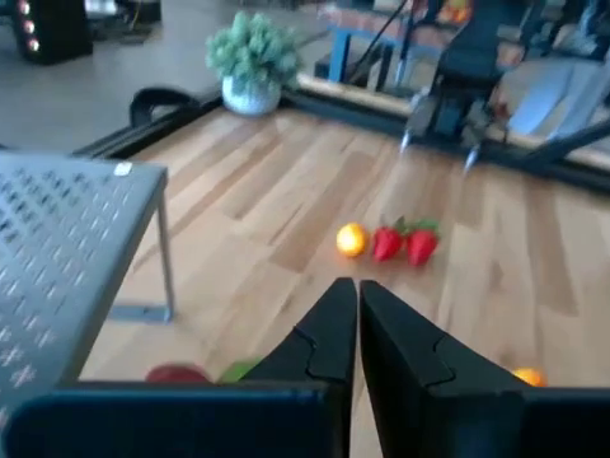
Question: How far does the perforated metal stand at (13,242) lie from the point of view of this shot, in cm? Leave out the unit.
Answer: 19.5

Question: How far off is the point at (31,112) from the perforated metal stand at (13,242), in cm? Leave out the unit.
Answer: 283.7

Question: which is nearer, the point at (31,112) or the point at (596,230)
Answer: point at (596,230)

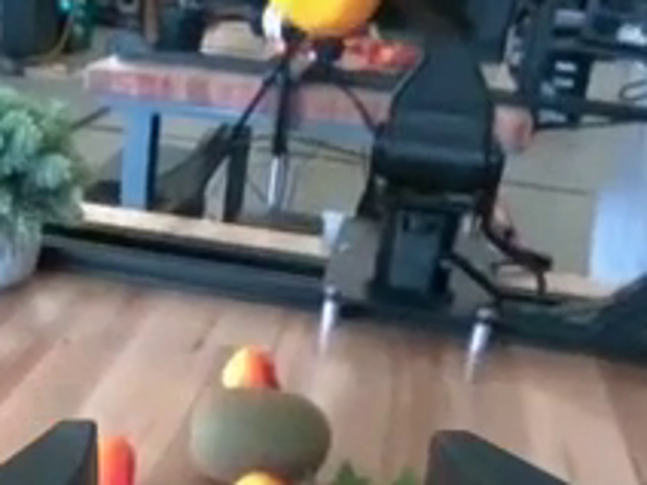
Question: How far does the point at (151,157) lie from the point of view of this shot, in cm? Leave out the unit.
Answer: 192.0

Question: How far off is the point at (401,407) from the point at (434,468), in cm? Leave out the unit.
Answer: 53.3

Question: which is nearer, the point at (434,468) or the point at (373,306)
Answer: point at (434,468)

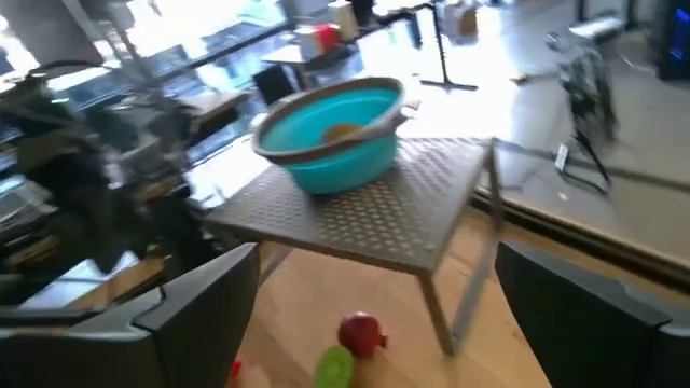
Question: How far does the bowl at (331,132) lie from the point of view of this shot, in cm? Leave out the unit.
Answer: 43.7

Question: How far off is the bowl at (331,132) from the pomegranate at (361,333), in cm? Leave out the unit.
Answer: 23.8

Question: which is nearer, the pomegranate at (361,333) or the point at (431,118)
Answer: pomegranate at (361,333)

